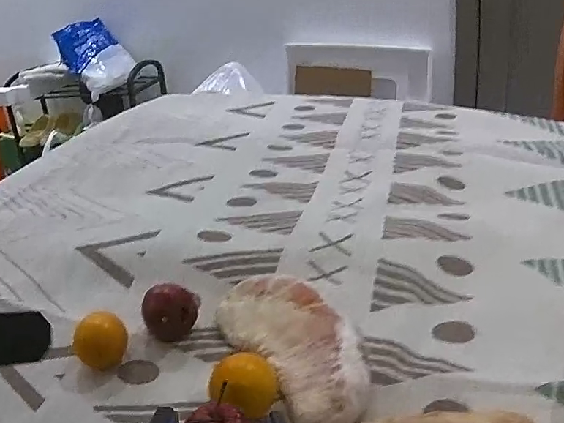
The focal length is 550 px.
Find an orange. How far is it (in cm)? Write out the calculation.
Location: (102, 338)
Edge pixels: (91, 367), (109, 312)
Apparent span = √((109 - 91)² + (367 - 312)²) = 58 px
True span ≈ 2.4 cm
Depth = focal length · true span / apparent span = 550 · 2.4 / 58 = 22.8 cm
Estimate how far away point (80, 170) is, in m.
0.41
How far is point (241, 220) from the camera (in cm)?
30.6
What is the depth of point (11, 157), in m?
2.13
